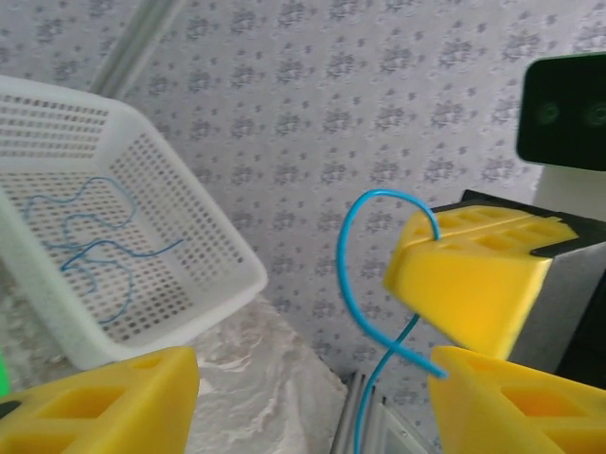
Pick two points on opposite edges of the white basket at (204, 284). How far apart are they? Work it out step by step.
Physical size ≈ 25.7 cm
Edge pixels: (7, 268), (175, 153)
Size in pixels = √((175 − 7)² + (268 − 153)²) = 204 px
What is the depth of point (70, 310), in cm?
28.7
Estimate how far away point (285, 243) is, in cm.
70.1
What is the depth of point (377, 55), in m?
0.576
